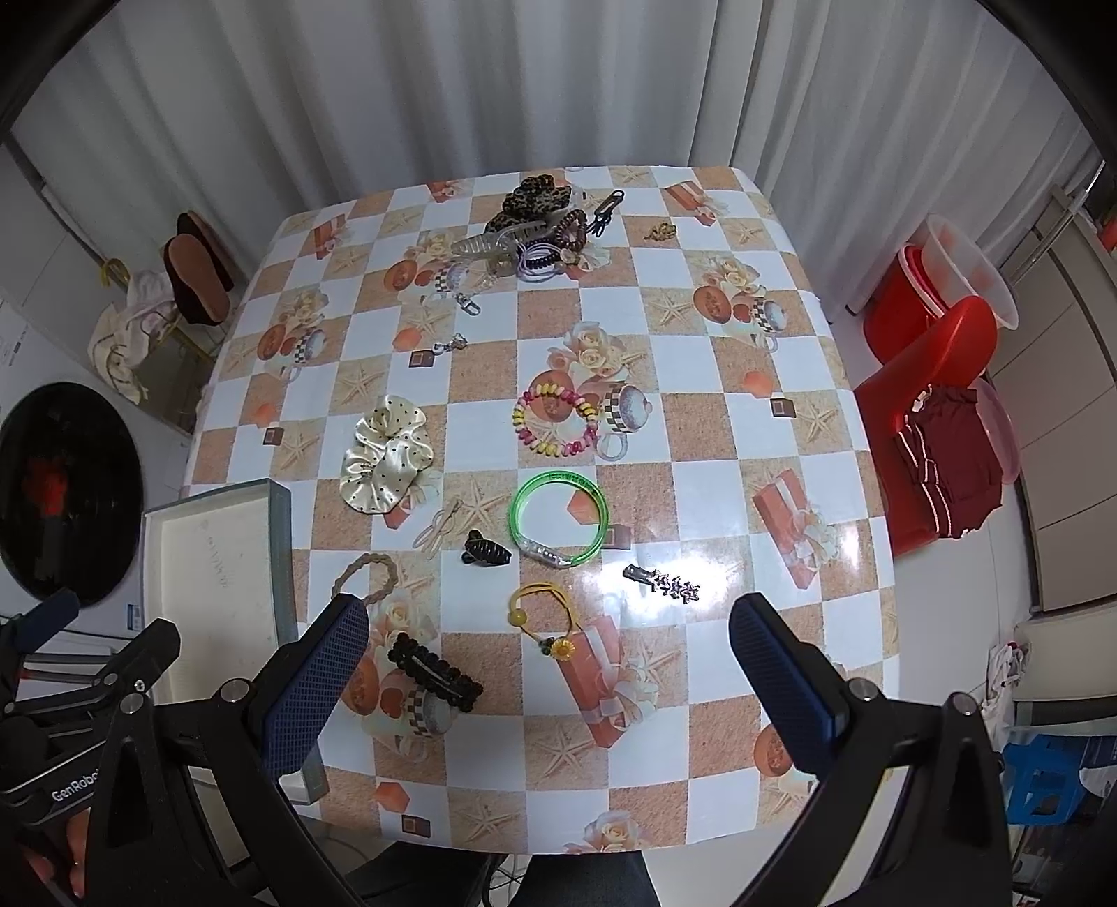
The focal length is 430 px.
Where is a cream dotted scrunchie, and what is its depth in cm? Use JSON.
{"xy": [385, 454], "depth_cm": 34.4}
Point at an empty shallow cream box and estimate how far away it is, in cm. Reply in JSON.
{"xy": [210, 594], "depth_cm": 32.3}
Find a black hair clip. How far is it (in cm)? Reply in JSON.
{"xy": [433, 674], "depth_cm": 30.2}
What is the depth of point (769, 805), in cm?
24.8
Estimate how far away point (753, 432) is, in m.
0.359
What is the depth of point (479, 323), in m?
0.412
